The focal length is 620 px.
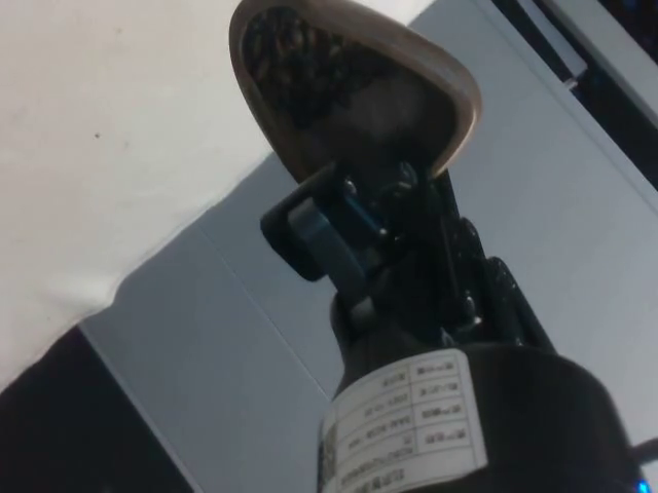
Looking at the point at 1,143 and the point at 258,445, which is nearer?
the point at 1,143

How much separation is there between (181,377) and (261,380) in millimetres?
212

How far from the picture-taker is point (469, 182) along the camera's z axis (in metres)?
1.33

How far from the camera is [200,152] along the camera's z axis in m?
0.67

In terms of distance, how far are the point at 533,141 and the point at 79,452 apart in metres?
1.17

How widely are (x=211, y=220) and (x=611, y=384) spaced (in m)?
0.95

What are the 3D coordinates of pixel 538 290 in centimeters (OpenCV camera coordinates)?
(43.3, 6.8, 131.1)

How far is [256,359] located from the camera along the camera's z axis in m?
1.48

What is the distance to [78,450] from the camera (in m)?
1.38

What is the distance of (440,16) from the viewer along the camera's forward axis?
130.3 centimetres

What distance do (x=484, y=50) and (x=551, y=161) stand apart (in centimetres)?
26.6

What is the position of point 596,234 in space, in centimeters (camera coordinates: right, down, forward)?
(53.7, -4.6, 127.2)

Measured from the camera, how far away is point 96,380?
153.7cm

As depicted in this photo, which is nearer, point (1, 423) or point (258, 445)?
point (1, 423)

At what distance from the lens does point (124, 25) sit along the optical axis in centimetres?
41.6

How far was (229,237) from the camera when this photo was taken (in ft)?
4.84

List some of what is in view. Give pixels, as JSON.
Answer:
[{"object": "cup", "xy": [355, 86]}]

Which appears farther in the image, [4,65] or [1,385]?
[1,385]
